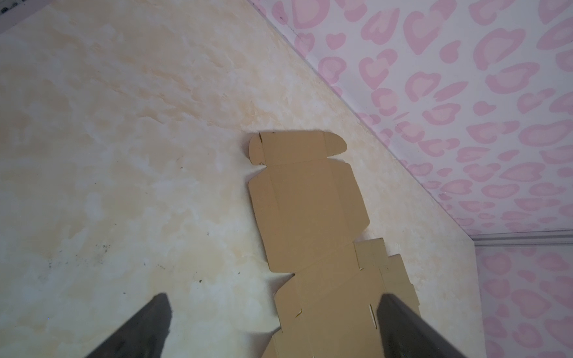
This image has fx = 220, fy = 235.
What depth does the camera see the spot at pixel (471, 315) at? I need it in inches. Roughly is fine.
25 inches
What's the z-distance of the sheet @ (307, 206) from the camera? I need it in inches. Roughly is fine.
14 inches
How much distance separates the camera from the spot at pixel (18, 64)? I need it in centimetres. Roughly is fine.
19 centimetres
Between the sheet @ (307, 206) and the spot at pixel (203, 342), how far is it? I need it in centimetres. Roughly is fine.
22 centimetres
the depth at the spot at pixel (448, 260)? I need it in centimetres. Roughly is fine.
64 centimetres
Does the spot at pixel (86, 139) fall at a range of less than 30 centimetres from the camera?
yes
